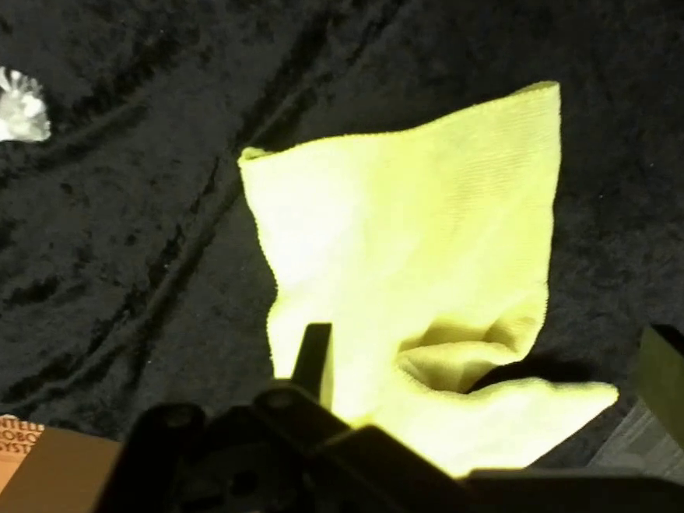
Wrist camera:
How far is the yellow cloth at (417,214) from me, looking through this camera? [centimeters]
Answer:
25.9 centimeters
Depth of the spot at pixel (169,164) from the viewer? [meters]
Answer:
0.281 meters
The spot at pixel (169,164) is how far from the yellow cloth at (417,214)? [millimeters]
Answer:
122 millimeters
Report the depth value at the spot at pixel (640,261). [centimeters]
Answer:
27.7 centimeters
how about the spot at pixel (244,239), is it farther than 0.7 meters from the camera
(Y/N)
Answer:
N
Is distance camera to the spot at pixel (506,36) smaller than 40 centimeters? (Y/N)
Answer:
Y
